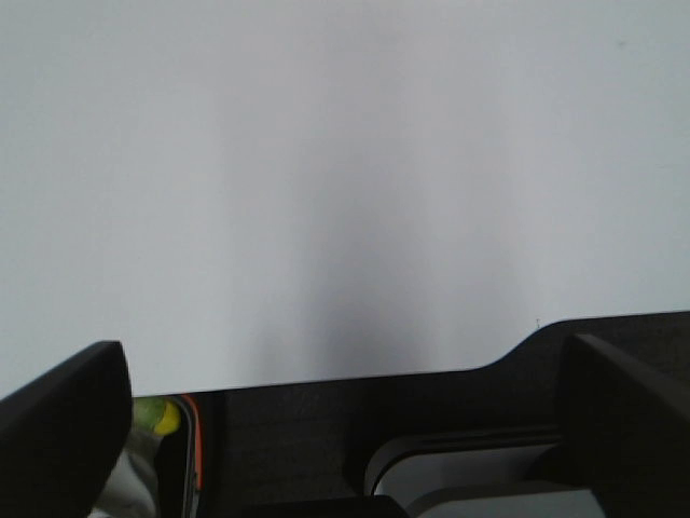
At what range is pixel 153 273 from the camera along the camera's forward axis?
1.029ft

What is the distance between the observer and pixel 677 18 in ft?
1.151

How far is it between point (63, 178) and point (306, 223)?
0.486 ft

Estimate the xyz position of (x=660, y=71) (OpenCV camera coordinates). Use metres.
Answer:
(0.204, -0.105, 0.345)

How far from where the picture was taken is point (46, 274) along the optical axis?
311mm

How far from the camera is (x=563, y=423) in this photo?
11.8 centimetres

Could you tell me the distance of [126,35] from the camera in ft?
1.105

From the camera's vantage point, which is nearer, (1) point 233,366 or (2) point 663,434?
(2) point 663,434

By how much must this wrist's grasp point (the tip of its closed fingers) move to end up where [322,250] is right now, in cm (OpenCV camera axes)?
(-1.2, -2.2, 19.8)

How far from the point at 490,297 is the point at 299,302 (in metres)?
0.114

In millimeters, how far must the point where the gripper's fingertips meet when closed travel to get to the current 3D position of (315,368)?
192

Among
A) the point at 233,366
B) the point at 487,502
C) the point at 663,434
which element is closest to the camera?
the point at 663,434

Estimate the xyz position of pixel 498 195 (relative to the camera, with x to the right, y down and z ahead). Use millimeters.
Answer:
(96, -24, 329)

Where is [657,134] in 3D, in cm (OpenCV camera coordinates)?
(19.8, -6.4, 33.8)

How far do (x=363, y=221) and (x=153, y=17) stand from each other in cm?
18.6

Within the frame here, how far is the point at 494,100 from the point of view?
338 mm

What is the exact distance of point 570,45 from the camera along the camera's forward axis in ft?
1.134

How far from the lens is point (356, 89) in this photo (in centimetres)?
33.7

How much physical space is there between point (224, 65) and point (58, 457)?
28.4 cm

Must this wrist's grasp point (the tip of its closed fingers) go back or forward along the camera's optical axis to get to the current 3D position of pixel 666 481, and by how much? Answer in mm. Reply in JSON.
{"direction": "back", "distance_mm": 37}

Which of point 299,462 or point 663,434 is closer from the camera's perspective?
point 663,434

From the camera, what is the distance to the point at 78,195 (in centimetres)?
32.0

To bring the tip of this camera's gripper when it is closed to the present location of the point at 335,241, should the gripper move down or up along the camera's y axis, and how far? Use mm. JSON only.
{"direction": "up", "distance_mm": 28}

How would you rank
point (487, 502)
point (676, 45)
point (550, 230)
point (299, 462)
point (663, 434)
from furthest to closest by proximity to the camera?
point (299, 462), point (487, 502), point (676, 45), point (550, 230), point (663, 434)

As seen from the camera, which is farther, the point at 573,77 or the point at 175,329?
the point at 573,77

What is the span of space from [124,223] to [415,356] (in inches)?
7.44

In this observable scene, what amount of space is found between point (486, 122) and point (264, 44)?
0.488 ft
